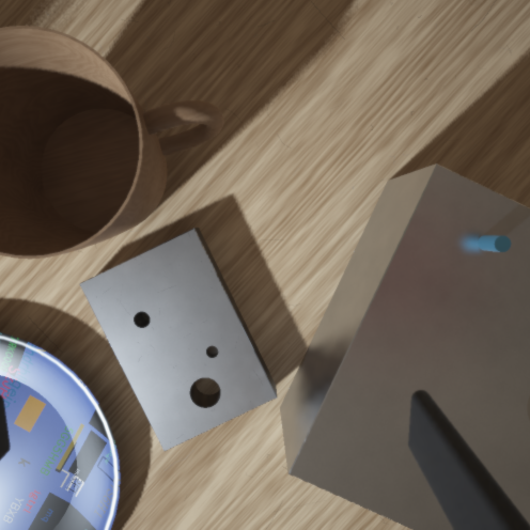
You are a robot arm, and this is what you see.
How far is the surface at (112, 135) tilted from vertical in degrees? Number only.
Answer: 90
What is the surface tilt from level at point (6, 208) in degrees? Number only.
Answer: 83
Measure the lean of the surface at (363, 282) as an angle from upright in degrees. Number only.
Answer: 0
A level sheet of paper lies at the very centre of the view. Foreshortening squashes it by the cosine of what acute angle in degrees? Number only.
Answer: 6
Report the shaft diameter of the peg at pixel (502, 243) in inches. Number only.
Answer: 0.3
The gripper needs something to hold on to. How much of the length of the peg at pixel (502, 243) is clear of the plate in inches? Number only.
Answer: 0.5
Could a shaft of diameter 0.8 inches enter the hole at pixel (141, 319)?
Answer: no
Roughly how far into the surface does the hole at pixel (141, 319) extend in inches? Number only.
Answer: 0.6
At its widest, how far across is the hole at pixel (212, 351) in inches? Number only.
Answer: 0.3
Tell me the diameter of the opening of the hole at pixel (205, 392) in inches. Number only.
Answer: 0.7
